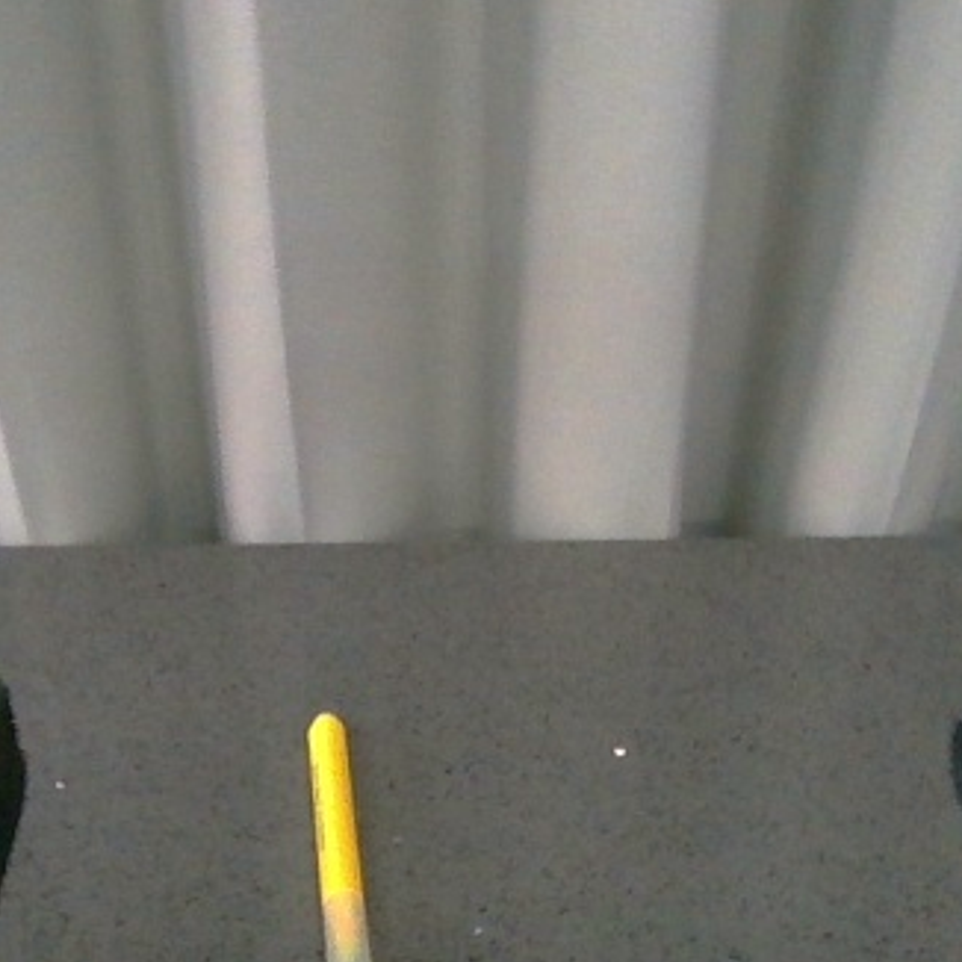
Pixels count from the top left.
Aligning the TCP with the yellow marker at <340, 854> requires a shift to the left.
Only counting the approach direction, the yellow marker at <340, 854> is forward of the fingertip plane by 23.4 cm.
